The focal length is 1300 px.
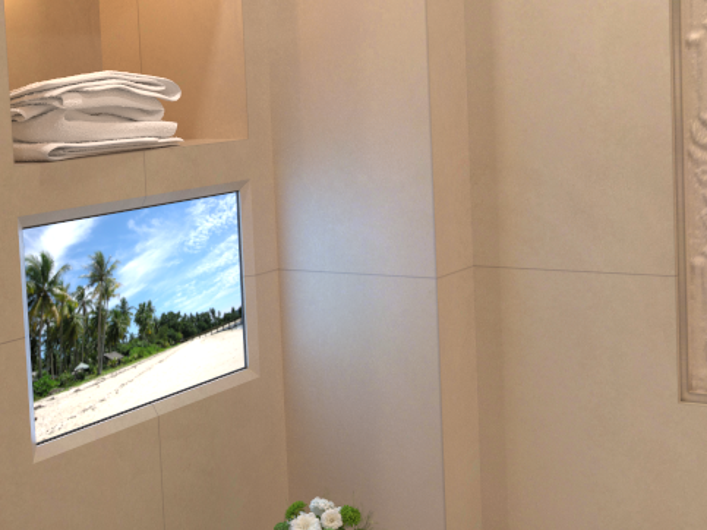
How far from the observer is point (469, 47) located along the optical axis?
2540mm

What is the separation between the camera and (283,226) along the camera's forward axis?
8.75ft

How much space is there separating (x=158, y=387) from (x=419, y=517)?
1.90 feet

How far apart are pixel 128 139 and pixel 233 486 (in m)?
0.74

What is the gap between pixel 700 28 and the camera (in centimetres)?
231

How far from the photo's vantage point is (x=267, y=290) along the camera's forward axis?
2.66 meters

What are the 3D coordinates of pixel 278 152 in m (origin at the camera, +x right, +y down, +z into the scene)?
(-0.15, -0.23, 2.65)

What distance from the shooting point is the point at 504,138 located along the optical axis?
99.7 inches

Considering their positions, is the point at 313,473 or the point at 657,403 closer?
the point at 657,403

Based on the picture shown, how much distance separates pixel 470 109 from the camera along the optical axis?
2561 mm

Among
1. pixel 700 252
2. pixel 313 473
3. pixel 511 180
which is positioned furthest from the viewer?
pixel 313 473

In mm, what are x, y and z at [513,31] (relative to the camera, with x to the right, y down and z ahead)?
(309, -453, 2483)

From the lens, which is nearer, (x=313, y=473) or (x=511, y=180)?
(x=511, y=180)

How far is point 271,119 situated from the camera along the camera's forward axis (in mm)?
2642

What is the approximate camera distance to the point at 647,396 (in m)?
2.45

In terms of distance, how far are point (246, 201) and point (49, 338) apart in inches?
21.7

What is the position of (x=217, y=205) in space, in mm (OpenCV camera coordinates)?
(-263, -116, 2546)

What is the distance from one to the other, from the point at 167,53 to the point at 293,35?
27 centimetres

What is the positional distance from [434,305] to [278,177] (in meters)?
0.43

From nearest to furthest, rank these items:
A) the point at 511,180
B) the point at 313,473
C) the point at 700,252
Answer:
the point at 700,252 → the point at 511,180 → the point at 313,473

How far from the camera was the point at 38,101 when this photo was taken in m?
2.16

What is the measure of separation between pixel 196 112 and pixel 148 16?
0.75ft

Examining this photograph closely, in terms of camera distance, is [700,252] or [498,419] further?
[498,419]
